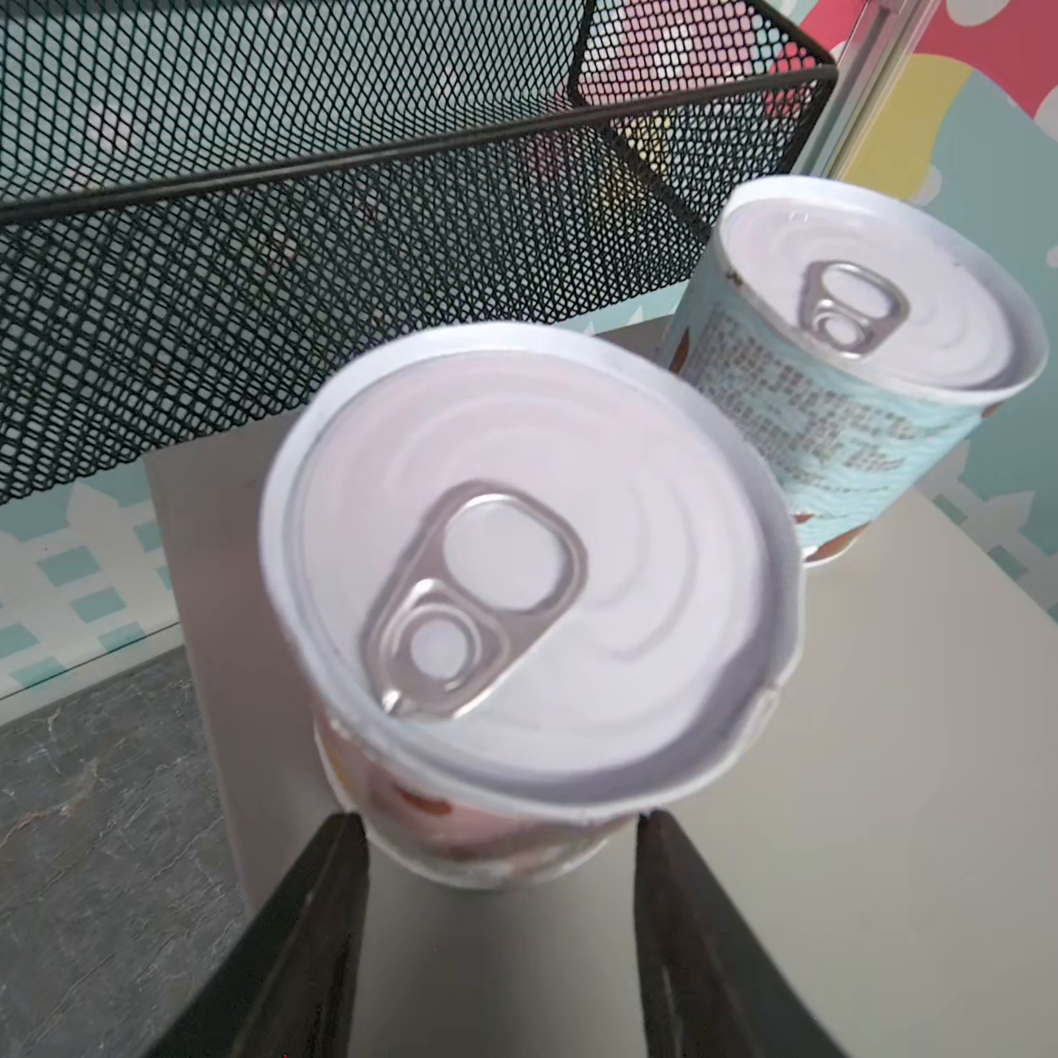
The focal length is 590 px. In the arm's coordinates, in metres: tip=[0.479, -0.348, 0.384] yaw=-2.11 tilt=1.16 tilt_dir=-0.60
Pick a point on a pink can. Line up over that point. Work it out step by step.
Pink can: at (532, 587)
Where the gripper would land: (491, 852)
Error right in the picture ~ 0.001 m
Error up in the picture ~ 0.022 m
Picture right, in the arm's axes = (cos(yaw), sin(yaw)) = (cos(-2.11), sin(-2.11)) = (-0.513, -0.858)
Picture up, in the arm's axes = (-sin(yaw), cos(yaw)) = (0.858, -0.513)
Move = error right * picture right + error up * picture up = 0.001 * (-0.513, -0.858) + 0.022 * (0.858, -0.513) = (0.018, -0.012) m
New position = tip + move = (0.479, -0.348) + (0.018, -0.012) = (0.497, -0.360) m
Length of the move = sqrt(0.018**2 + (-0.012)**2) = 0.022 m
Lined up already (within 0.02 m)? 0.022 >= 0.02, so no
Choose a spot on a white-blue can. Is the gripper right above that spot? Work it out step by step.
White-blue can: at (867, 302)
Where the gripper would land: (491, 852)
Error right in the picture ~ 0.079 m
Error up in the picture ~ 0.094 m
Picture right, in the arm's axes = (cos(yaw), sin(yaw)) = (cos(-2.11), sin(-2.11)) = (-0.513, -0.858)
Picture up, in the arm's axes = (-sin(yaw), cos(yaw)) = (0.858, -0.513)
Move = error right * picture right + error up * picture up = 0.079 * (-0.513, -0.858) + 0.094 * (0.858, -0.513) = (0.040, -0.116) m
New position = tip + move = (0.479, -0.348) + (0.040, -0.116) = (0.519, -0.464) m
Length of the move = sqrt(0.040**2 + (-0.116)**2) = 0.123 m
Lined up (within 0.02 m)? 0.123 >= 0.02, so no
